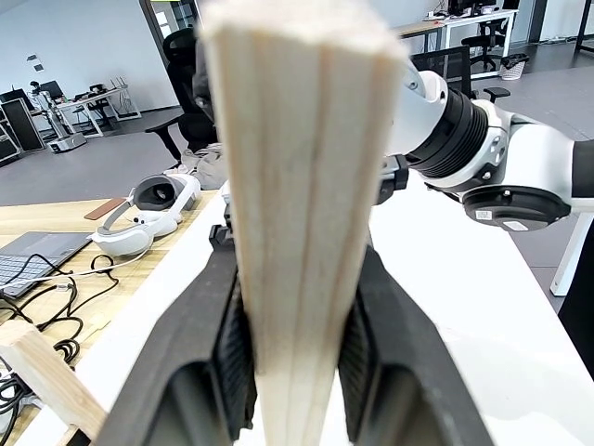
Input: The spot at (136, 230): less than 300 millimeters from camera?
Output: No.
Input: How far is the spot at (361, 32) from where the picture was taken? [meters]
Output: The camera is 0.041 meters from the spot at (361, 32).
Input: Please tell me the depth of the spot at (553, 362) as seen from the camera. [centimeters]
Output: Depth: 32.6 centimeters.
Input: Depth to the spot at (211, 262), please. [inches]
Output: Depth: 2.9 inches.
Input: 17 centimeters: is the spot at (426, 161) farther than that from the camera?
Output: Yes.
